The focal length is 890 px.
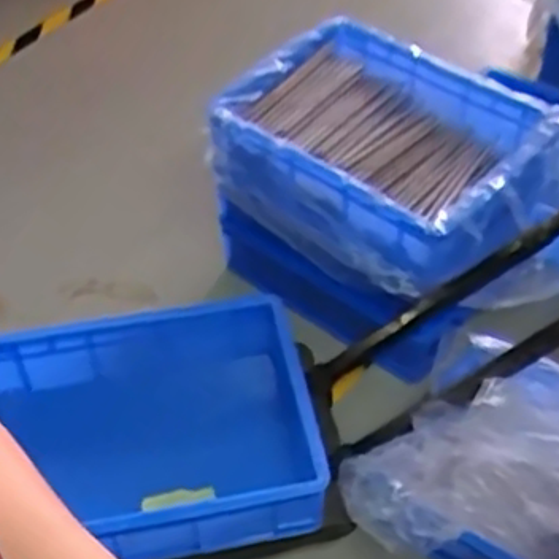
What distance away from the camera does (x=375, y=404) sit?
4.313 ft

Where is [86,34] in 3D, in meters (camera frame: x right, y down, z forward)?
(-0.373, -0.469, 1.811)

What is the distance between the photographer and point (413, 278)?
1.125 m

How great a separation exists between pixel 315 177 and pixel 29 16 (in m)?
0.904

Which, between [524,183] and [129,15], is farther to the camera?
[129,15]

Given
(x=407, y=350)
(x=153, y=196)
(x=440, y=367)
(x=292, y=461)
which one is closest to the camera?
(x=292, y=461)

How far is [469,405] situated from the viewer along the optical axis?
1028 millimetres

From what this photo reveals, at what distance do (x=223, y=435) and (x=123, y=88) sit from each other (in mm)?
929

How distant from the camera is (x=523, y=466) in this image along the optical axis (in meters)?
1.043

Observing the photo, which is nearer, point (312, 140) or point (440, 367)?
point (440, 367)

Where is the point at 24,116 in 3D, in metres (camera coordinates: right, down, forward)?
(-0.491, -0.309, 1.786)

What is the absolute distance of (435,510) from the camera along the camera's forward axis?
102.0 centimetres

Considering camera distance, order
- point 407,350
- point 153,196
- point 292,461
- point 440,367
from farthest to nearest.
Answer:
point 153,196
point 407,350
point 440,367
point 292,461

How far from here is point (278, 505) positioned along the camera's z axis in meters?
1.002

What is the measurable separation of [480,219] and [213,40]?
3.093ft

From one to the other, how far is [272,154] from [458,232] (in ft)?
0.873

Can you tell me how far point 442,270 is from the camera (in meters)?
1.124

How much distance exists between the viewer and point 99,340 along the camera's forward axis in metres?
1.160

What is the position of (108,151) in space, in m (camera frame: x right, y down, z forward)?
(-0.331, -0.244, 1.788)

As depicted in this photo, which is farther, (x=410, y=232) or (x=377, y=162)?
(x=377, y=162)

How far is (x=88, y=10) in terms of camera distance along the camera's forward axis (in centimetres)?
183.3

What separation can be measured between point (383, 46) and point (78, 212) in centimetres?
74.9

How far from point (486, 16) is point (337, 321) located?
823 mm
